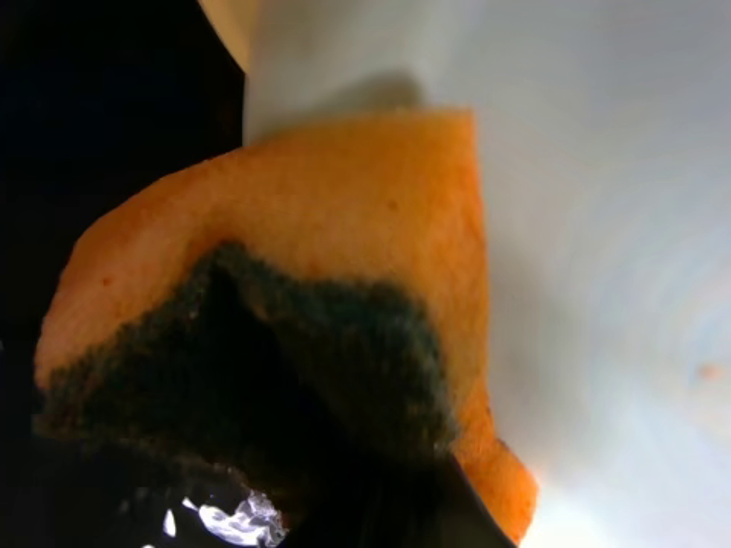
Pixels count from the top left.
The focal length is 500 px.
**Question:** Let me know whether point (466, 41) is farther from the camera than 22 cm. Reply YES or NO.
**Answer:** NO

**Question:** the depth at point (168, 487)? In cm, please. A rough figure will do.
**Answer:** 16

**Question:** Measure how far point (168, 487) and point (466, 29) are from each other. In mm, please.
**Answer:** 169

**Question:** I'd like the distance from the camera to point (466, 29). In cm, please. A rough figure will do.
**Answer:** 15

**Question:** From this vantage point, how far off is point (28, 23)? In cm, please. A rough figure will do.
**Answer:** 15

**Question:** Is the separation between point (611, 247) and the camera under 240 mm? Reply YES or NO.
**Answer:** YES

